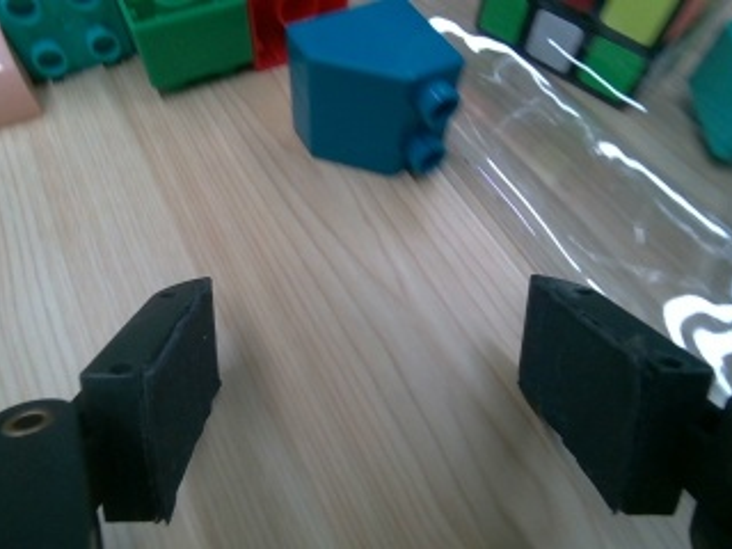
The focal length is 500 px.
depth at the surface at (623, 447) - 6.9 centimeters.
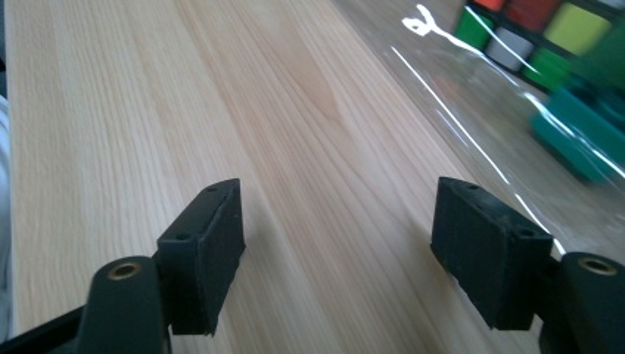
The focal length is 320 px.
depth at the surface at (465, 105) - 13.6 centimeters.
